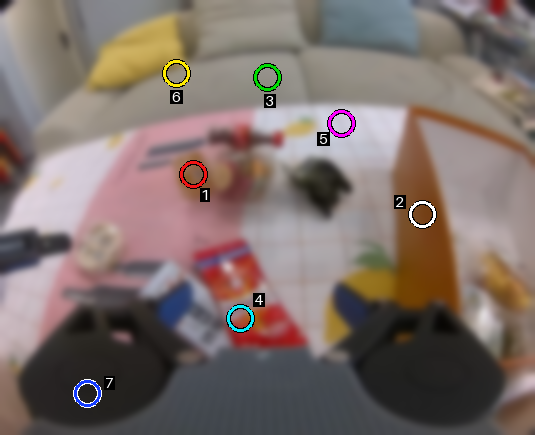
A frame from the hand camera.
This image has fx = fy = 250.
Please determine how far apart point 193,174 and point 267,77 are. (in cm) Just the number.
46.9
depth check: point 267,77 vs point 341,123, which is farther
point 267,77
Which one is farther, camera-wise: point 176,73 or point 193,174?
point 176,73
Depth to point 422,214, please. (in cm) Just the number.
19.2
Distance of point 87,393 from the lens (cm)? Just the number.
3.5
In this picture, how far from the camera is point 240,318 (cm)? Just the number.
22.1
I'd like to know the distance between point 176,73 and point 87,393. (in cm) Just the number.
97.6
